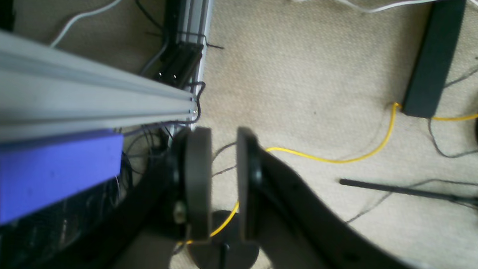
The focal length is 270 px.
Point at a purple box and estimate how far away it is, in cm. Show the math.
Location: (15, 175)
Edge pixels: (12, 144), (21, 216)
Span in pixels = sqrt((21 - 12)**2 + (216 - 144)**2) = 73 px
Physical span ~ 4.1 cm
Distance = focal length * physical span / span in pixels = 270 * 4.1 / 73 = 15.2 cm
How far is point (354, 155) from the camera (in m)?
0.753
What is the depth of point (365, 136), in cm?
74.1
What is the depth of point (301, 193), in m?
0.080
